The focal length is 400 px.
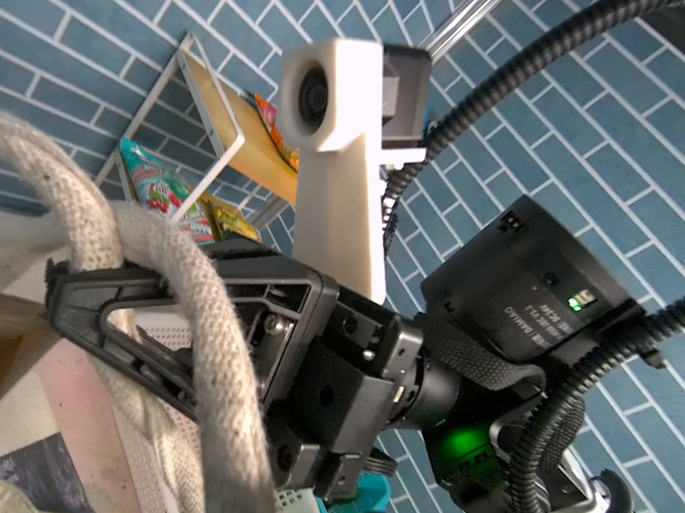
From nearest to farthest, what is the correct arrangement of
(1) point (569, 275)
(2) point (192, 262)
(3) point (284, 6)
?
(2) point (192, 262) → (1) point (569, 275) → (3) point (284, 6)

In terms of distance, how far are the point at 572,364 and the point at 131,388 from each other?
0.560 ft

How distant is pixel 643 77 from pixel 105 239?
885mm

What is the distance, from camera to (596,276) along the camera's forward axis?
171 millimetres

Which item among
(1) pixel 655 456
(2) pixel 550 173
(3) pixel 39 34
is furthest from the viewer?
(2) pixel 550 173

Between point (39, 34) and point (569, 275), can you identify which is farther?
point (39, 34)

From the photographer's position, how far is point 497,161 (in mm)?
843

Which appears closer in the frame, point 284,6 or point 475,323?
point 475,323

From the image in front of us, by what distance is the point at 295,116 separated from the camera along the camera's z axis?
147 mm

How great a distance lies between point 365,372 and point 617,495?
0.695 ft

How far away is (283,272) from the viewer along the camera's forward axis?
0.419 feet

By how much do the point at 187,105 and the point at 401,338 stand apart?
623 millimetres

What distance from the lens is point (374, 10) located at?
73.8 centimetres

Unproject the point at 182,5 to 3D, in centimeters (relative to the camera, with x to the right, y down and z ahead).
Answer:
(-21.2, -30.3, 51.7)

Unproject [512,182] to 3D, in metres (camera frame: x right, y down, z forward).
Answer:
(0.289, -0.117, 0.828)

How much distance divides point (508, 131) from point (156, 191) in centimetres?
64.2

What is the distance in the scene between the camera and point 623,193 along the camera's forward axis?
764 mm

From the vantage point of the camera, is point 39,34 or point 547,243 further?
point 39,34

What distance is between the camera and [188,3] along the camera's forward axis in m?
0.520

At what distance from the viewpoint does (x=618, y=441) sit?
709 millimetres

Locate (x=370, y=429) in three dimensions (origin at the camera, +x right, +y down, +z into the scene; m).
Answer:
(0.008, 0.054, 0.133)

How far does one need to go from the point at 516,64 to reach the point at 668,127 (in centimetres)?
72.4

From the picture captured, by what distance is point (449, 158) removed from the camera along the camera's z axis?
2.877ft
